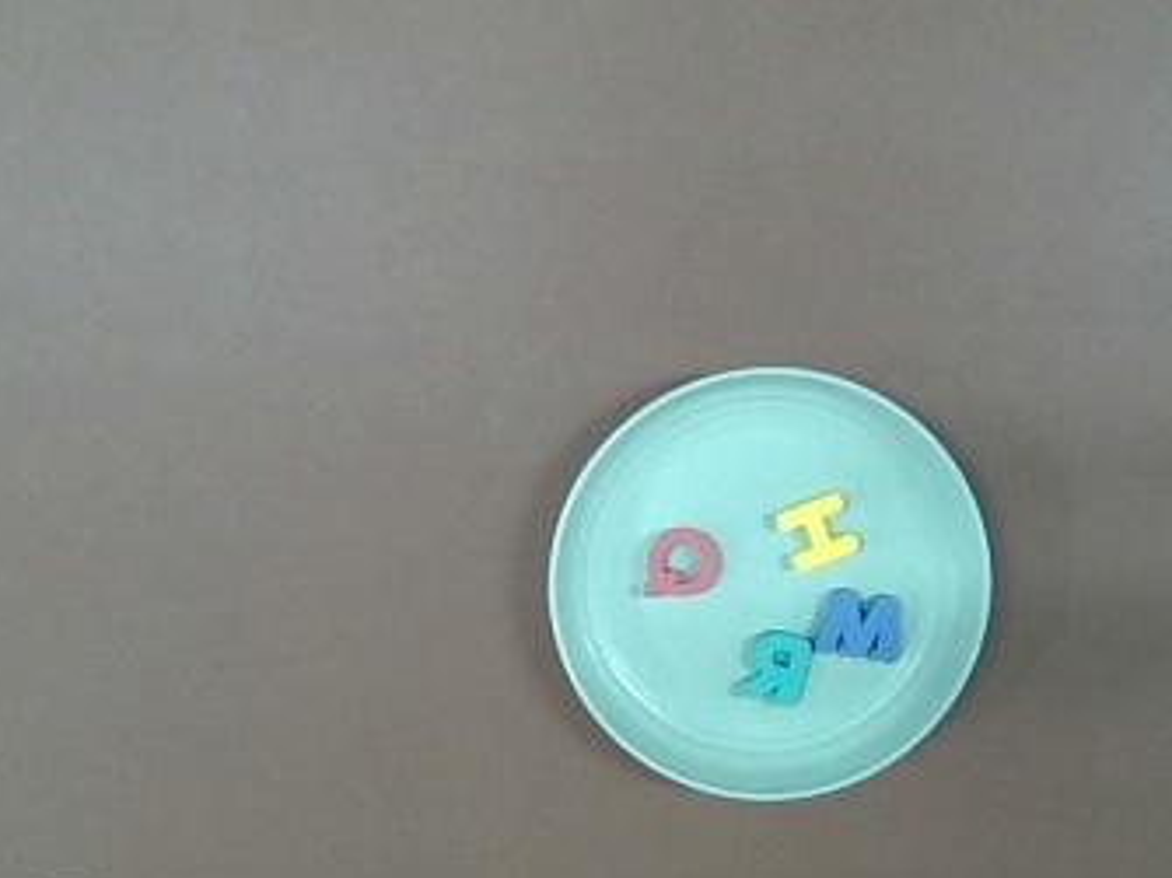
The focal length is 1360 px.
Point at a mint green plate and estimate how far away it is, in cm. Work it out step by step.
Pixel: (753, 442)
Edges: (551, 584), (988, 584)
Size in the image = 988 − 551 = 437 px
True size ≈ 19.9 cm
Distance from the camera = focal length × true size / size in the image = 1360 × 19.9 / 437 = 61.9 cm
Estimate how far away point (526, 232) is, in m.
0.623
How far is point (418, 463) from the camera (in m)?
0.635
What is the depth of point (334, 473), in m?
0.635
